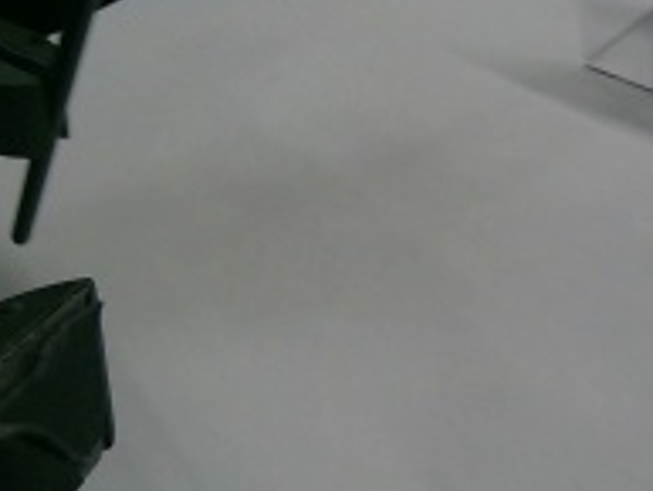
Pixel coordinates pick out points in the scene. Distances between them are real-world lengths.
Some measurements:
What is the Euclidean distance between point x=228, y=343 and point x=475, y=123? 14.2 centimetres
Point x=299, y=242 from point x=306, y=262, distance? 1.3 centimetres
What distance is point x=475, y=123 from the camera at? 31.9 centimetres
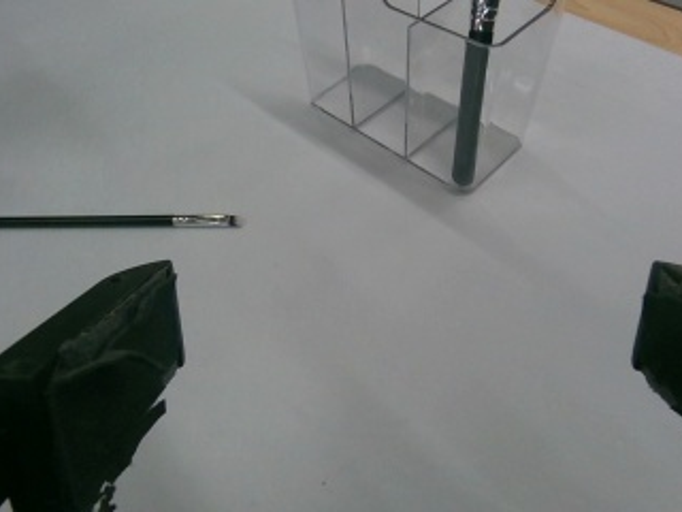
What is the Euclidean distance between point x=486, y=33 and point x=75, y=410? 22.0 centimetres
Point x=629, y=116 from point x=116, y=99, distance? 33.4 centimetres
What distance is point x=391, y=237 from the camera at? 23.5 centimetres
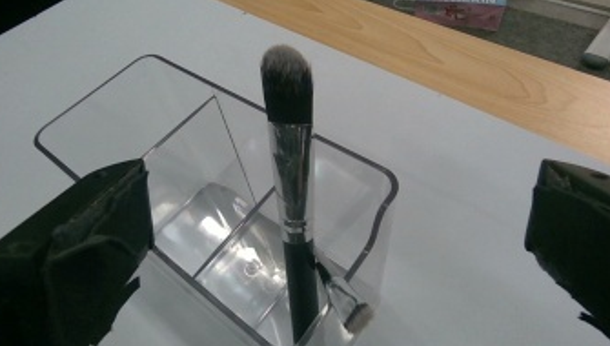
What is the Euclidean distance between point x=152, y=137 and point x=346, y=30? 24.1 centimetres
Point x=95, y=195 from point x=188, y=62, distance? 28.4 centimetres
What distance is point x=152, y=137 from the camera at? 19.3 centimetres
